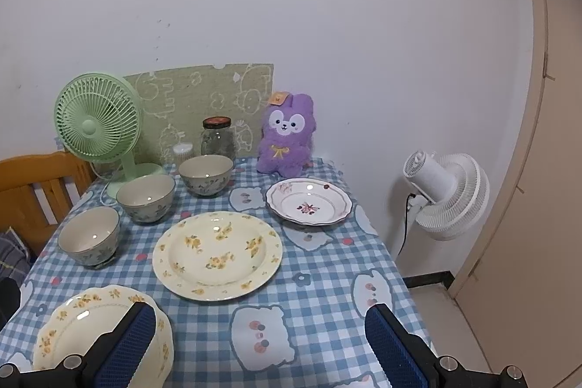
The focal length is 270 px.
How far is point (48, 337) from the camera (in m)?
0.27
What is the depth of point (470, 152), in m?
0.78
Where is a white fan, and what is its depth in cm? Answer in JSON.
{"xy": [451, 184], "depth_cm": 62.2}
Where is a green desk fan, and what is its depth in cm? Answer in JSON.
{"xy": [97, 109], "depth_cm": 41.8}
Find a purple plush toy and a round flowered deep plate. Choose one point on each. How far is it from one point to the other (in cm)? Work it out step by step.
Purple plush toy: at (288, 125), depth ≈ 61.8 cm
Round flowered deep plate: at (213, 257), depth ≈ 44.1 cm
Offset across the image ≈ 33.6 cm
Depth offset = 61.8 - 44.1 = 17.7 cm
Distance = sqrt(offset across the image^2 + depth offset^2) = sqrt(33.6^2 + 17.7^2) = 38.0 cm
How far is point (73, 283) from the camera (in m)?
0.39
